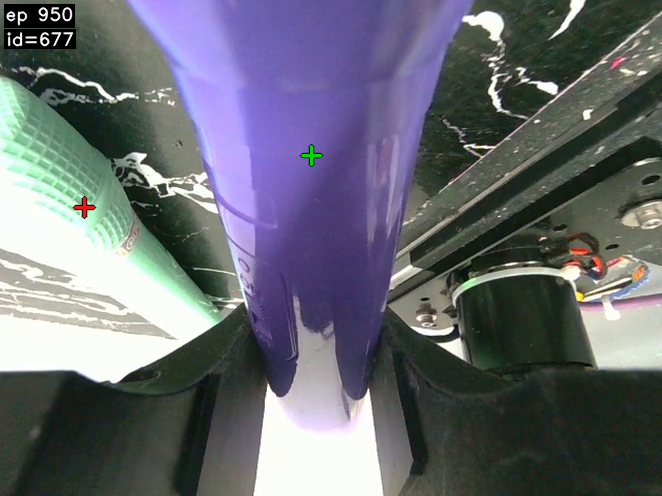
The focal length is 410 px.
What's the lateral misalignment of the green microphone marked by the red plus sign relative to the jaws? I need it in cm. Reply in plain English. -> Should be 7.7 cm left.
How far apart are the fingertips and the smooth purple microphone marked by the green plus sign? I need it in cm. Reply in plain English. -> Around 9.9 cm, I'd say.
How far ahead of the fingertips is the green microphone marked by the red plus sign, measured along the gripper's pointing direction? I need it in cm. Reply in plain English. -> Roughly 1.4 cm.
